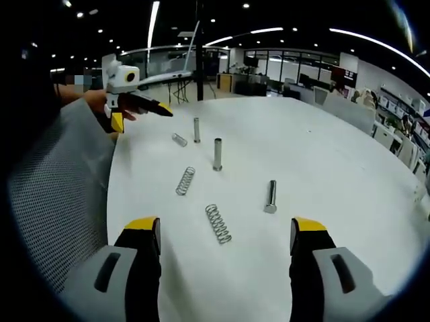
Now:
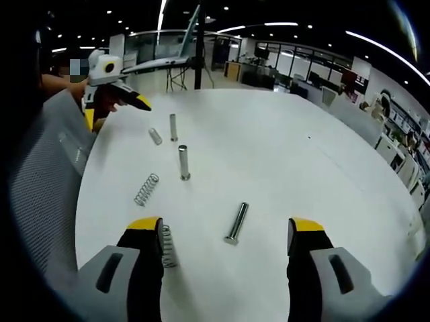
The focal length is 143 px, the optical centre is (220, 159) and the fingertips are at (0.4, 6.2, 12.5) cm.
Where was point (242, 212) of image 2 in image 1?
[272, 187]
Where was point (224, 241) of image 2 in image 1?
[264, 211]
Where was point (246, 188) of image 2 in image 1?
[269, 171]
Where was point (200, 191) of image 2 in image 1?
[233, 178]
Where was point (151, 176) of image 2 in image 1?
[188, 169]
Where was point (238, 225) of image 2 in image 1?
[272, 196]
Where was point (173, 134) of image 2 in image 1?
[196, 136]
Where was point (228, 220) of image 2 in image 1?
[262, 195]
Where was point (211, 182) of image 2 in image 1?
[240, 170]
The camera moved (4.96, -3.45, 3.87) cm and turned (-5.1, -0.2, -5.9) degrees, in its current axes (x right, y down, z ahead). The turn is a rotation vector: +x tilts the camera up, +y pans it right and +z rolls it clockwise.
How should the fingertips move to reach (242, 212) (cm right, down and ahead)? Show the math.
Same point in image 1: (272, 187)
Lens distortion: small
With the camera's turn undone = (272, 187) rotated by (5.1, 0.2, 5.9) degrees = (269, 179)
Disparity in y = 179 - 212 = -33 px
Pixels from centre = 179 - 159 = 20 px
Depth = (focal length * move down - pixels from centre * move ahead) / disparity = (143 * (-3.45) - 20 * 3.87) / (-33) = (-493.35 - 77.4) / (-33) = -570.75 / (-33) = 17.3 cm
Right of the camera ≈ 2.9 cm
Down from the camera ≈ 6.8 cm
From the fingertips = (right, down, depth) - fingertips = (2.9, 6.8, 17.3) - (0.4, 6.2, 12.5) = (2.5, 0.6, 4.8) cm
If I closed now, would that point be between the fingertips? no
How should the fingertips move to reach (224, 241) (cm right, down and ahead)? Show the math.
Same point in image 1: (264, 211)
Lens distortion: too large to triangulate
Depth by eye ≈ 14.8 cm
Right of the camera ≈ 0.4 cm
Down from the camera ≈ 9.7 cm
From the fingertips = (right, down, depth) - fingertips = (0.4, 9.7, 14.8) - (0.4, 6.2, 12.5) = (0.0, 3.5, 2.3) cm
If I closed now, would that point be between the fingertips? no
